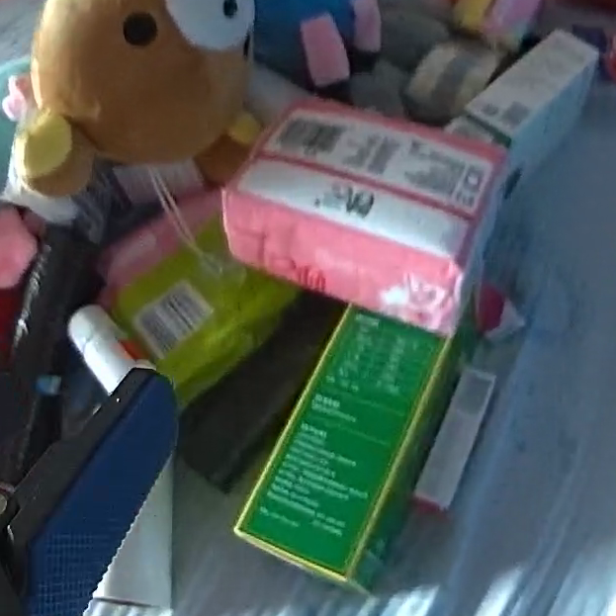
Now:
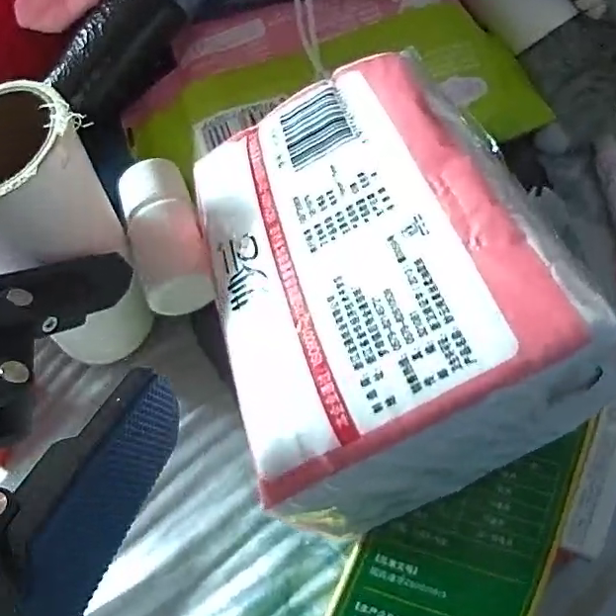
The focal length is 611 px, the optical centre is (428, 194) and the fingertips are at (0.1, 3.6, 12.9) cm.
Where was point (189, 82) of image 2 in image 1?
[118, 292]
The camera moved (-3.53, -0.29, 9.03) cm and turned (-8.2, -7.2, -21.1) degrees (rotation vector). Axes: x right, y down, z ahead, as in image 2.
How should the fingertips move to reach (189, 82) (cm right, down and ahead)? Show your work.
In image 1: (118, 292)
Lens distortion: too large to triangulate
Depth: about 22.0 cm
Right of the camera: about -9.2 cm
Down from the camera: about -4.3 cm
Offset = (right, down, depth) - fingertips = (-9.2, -4.3, 22.0) - (0.1, 3.6, 12.9) = (-9.3, -7.9, 9.1) cm
Between the fingers? no
